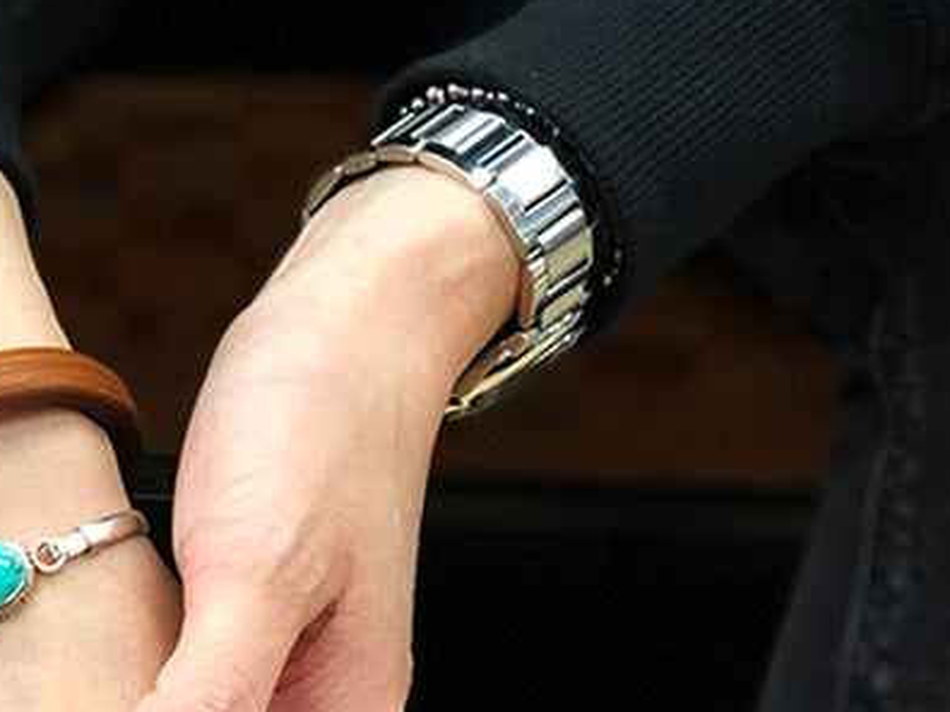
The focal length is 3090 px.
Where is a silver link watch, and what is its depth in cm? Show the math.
Pixel: (523, 208)
Opposite edges: (429, 92), (559, 354)
Apparent size = sqrt((559 - 429)^2 + (354 - 92)^2) = 292 px
Real size ≈ 5.9 cm
Depth = focal length * real size / apparent size = 3090 * 5.9 / 292 = 62.4 cm
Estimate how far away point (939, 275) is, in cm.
69.0
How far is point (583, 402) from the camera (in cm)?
90.5
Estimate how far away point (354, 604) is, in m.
0.59
